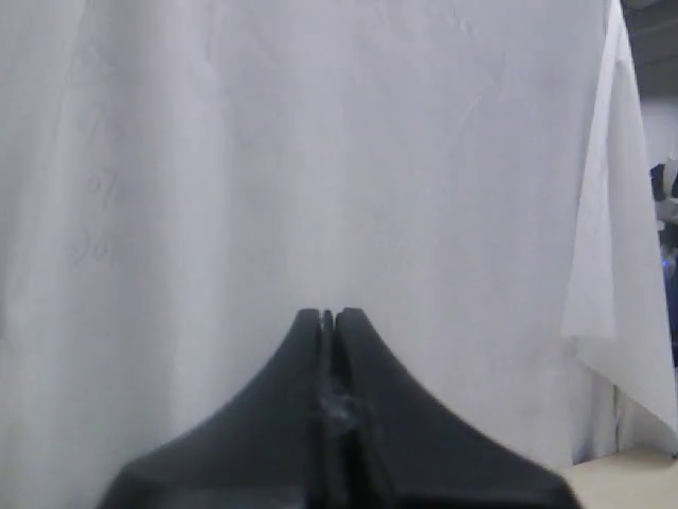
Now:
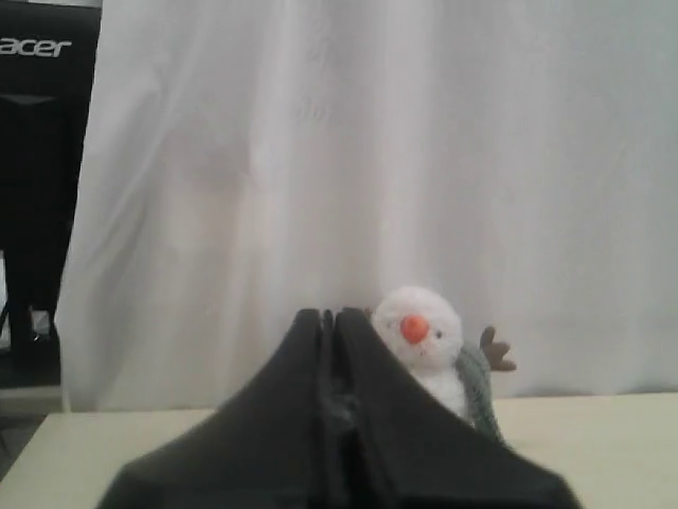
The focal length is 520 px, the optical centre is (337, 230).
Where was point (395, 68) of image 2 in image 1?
[188, 203]
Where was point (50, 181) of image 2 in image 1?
out of view
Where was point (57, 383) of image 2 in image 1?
out of view
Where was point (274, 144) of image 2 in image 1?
[45, 290]
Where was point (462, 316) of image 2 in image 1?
hidden
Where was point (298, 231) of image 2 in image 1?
[76, 387]
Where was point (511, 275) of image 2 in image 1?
hidden
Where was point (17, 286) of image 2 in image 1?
out of view
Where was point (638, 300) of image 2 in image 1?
hidden
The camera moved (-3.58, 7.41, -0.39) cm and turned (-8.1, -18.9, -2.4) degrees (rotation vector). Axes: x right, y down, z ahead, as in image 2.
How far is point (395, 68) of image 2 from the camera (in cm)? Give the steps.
Match in image 1: (188, 203)
Lens distortion: small
Without the rotation = (188, 203) rotated by (8.1, 18.9, 2.4) degrees = (365, 127)
Shift in y = 127 − 68 = 59 px
Pixels from centre = 127 − 230 = -103 px
Depth = (focal length × move down − pixels from centre × move ahead) ÷ shift = (520 × 7.41 − (-103) × (-0.39)) ÷ 59 = (3853.2 − 40.17) ÷ 59 = 3813.03 ÷ 59 = 64.6 cm
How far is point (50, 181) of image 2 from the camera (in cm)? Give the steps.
Match in image 1: out of view, so can't triangulate
Estimated depth ≈ 71.3 cm
